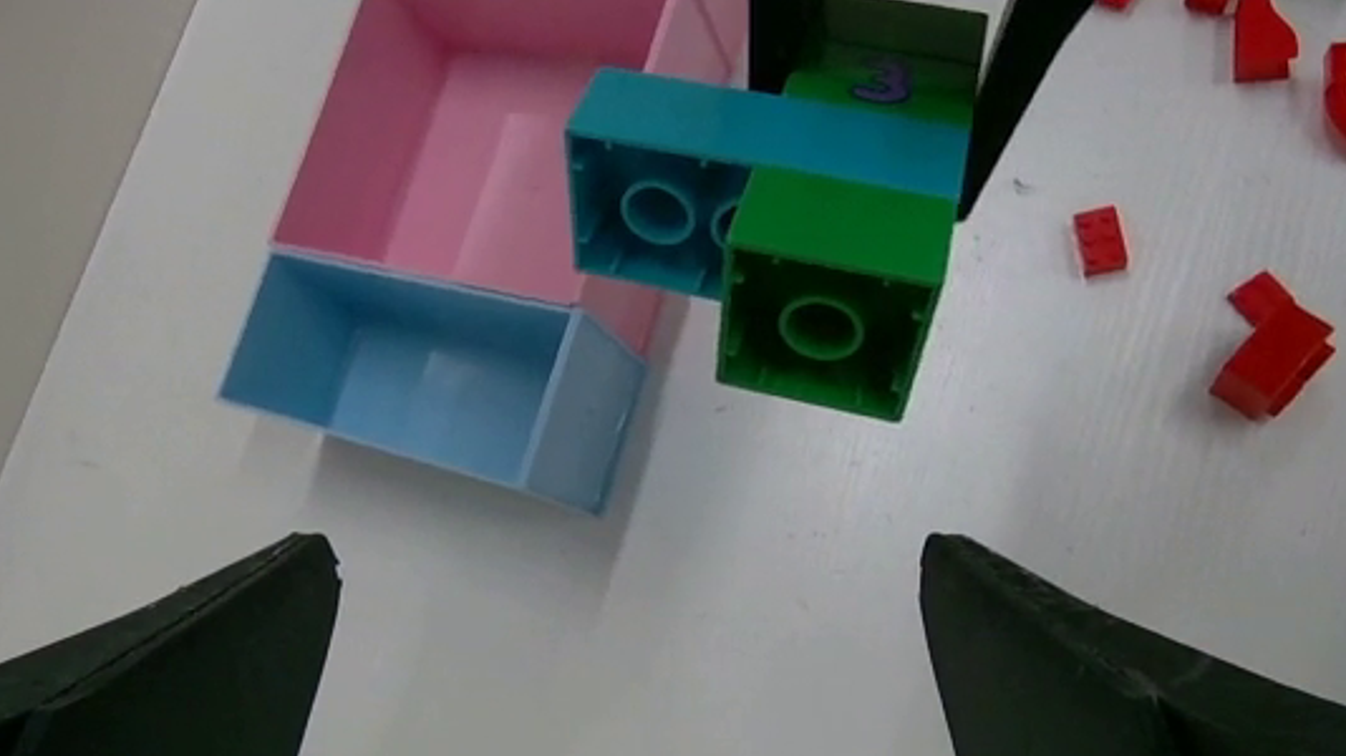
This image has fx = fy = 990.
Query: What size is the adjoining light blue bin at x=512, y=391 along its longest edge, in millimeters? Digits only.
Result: 177
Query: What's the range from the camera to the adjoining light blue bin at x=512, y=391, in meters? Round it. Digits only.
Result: 0.46
